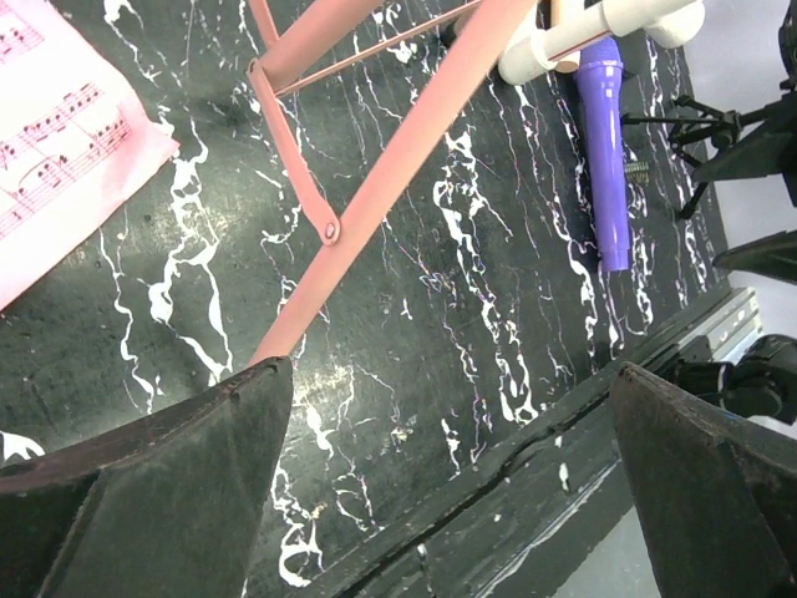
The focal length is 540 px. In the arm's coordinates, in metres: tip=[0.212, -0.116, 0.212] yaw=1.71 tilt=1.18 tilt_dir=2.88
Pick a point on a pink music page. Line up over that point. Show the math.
Pink music page: at (54, 146)
Where the gripper would land: (206, 375)
Offset right in the image ≈ -0.079 m
Offset up in the image ≈ 0.104 m
Image right, in the arm's axes = (cos(yaw), sin(yaw)) = (cos(1.71), sin(1.71)) = (-0.139, 0.990)
Image up, in the arm's axes = (-sin(yaw), cos(yaw)) = (-0.990, -0.139)
Move = offset right × image right + offset up × image up = -0.079 × (-0.139, 0.990) + 0.104 × (-0.990, -0.139) = (-0.092, -0.093) m
New position = tip + move = (0.212, -0.116) + (-0.092, -0.093) = (0.120, -0.209) m
Length of the move = √((-0.092)² + (-0.093)²) = 0.131 m
Lined up before moving (within 0.02 m)? 0.131 ≥ 0.02, so no
